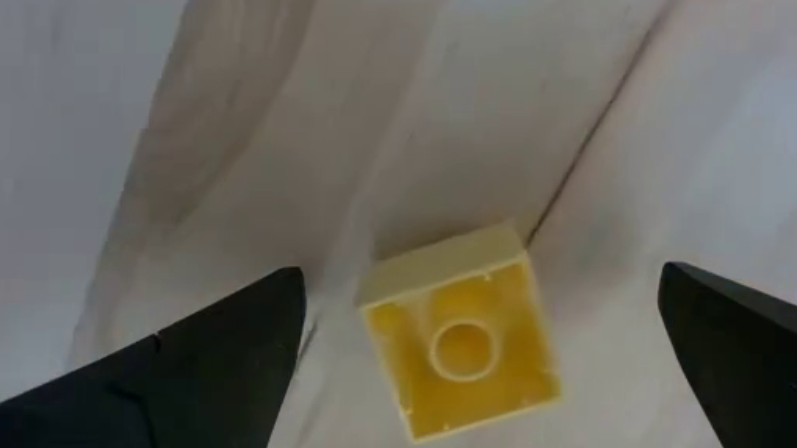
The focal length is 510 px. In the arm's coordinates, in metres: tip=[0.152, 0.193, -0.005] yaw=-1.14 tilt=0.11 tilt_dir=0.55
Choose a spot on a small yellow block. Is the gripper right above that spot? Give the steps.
Small yellow block: at (458, 339)
Going straight down, the gripper lands at: (496, 292)
Gap right in the picture ≈ -0.009 m
Gap up in the picture ≈ -0.003 m
Picture right, in the arm's axes = (cos(yaw), sin(yaw)) = (cos(-1.14), sin(-1.14)) = (0.418, -0.909)
Picture up, in the arm's axes = (-sin(yaw), cos(yaw)) = (0.909, 0.418)
Move = gap right × picture right + gap up × picture up = -0.009 × (0.418, -0.909) + (-0.003) × (0.909, 0.418) = (-0.006, 0.007) m
Target = tip + move = (0.152, 0.193) + (-0.006, 0.007) = (0.146, 0.200) m
Length of the move = √((-0.006)² + 0.007²) = 0.009 m
Lined up (within 0.02 m)? 0.009 < 0.02, so yes
